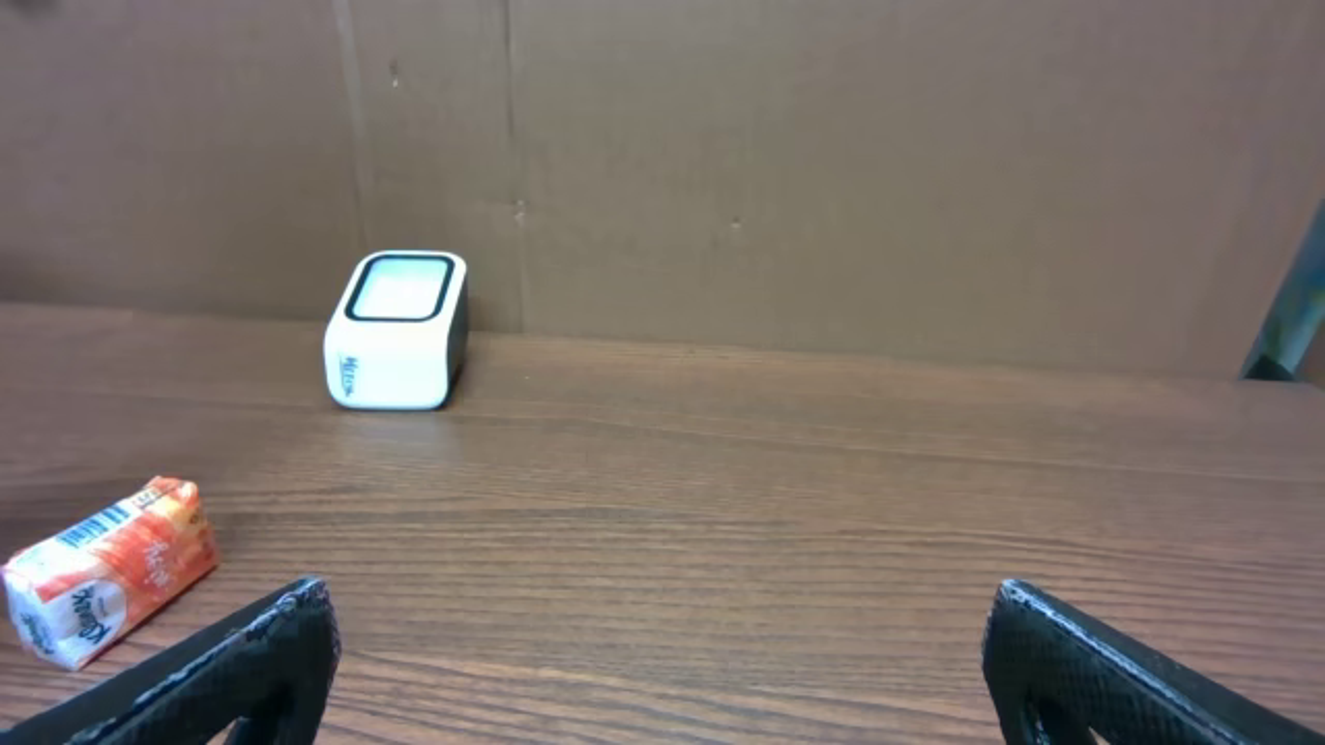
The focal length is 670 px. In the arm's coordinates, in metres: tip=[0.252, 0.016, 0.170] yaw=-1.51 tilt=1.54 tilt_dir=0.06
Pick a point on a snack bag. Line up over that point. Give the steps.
Snack bag: at (90, 580)
Going straight down, the gripper lands: below the picture
Error right in the picture ≈ -0.242 m
Error up in the picture ≈ 0.145 m
Picture right, in the arm's axes = (cos(yaw), sin(yaw)) = (cos(-1.51), sin(-1.51)) = (0.061, -0.998)
Picture up, in the arm's axes = (-sin(yaw), cos(yaw)) = (0.998, 0.061)
Move = error right * picture right + error up * picture up = -0.242 * (0.061, -0.998) + 0.145 * (0.998, 0.061) = (0.130, 0.250) m
Target = tip + move = (0.252, 0.016) + (0.130, 0.250) = (0.382, 0.266) m
Distance to move = sqrt(0.130^2 + 0.250^2) = 0.282 m
Lined up before moving (within 0.02 m)? 0.282 >= 0.02, so no
